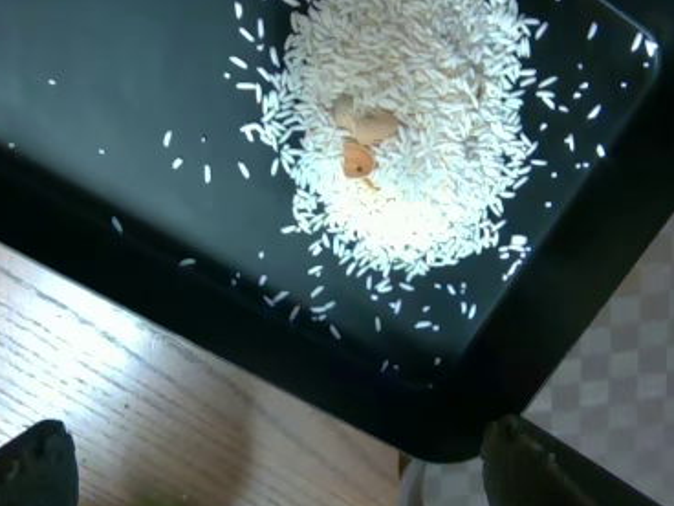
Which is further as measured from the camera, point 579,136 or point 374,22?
point 579,136

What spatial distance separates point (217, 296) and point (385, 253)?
0.225ft

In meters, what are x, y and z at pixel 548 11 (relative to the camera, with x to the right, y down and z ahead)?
(0.076, -0.088, 0.222)

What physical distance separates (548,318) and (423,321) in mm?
47

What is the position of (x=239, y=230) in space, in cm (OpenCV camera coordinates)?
(-3.9, -0.9, 22.9)

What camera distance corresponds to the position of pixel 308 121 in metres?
0.218

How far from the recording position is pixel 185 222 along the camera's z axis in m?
0.226

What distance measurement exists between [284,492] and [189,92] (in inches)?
7.04

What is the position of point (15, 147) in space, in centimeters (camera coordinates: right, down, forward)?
(-12.0, -3.9, 20.9)

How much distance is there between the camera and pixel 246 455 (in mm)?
262

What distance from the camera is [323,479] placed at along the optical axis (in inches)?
10.64

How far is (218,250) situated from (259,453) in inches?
3.77

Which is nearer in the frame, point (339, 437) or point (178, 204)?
point (178, 204)

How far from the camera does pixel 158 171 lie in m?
0.219

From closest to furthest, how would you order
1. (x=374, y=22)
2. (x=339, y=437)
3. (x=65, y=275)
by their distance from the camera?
(x=65, y=275), (x=374, y=22), (x=339, y=437)

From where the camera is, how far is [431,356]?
25.6 centimetres

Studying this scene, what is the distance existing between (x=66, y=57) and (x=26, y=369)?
12.8 cm

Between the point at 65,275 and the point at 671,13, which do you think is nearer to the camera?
the point at 65,275

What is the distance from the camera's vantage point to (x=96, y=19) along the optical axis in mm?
201

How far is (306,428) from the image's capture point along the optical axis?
0.858 feet

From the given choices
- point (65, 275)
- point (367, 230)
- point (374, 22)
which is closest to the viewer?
point (65, 275)

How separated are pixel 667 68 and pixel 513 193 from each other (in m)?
0.071

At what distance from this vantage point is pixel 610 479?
0.074 meters
